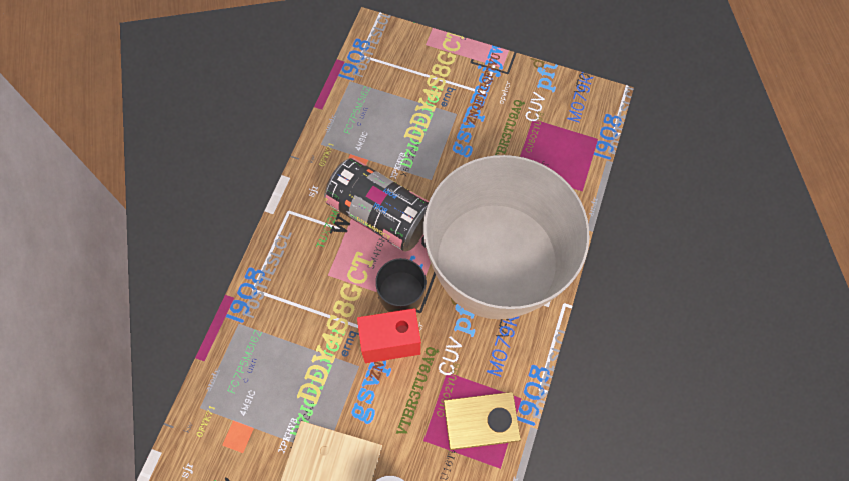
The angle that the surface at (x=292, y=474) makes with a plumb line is 90°.
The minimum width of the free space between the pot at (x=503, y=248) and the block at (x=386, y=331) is 4.0 cm.
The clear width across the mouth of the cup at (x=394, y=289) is 5.5 cm.
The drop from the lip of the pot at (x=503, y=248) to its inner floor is 9.9 cm.
